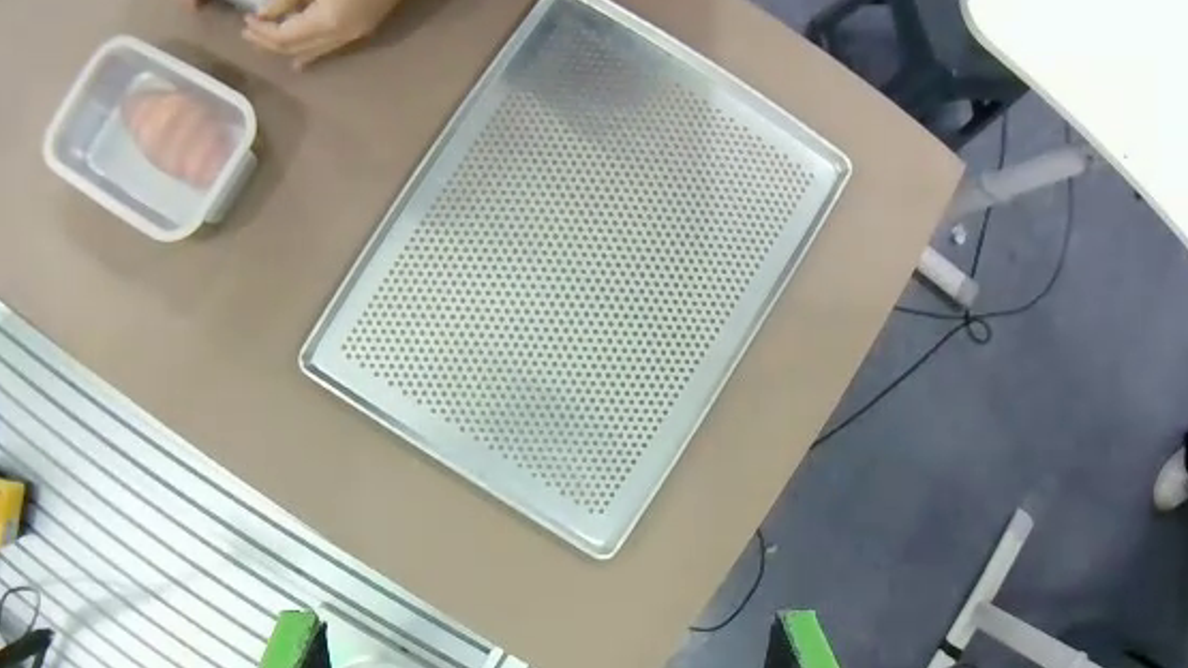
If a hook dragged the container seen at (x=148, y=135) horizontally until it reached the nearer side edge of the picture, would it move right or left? left
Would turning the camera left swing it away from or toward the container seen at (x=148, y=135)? toward
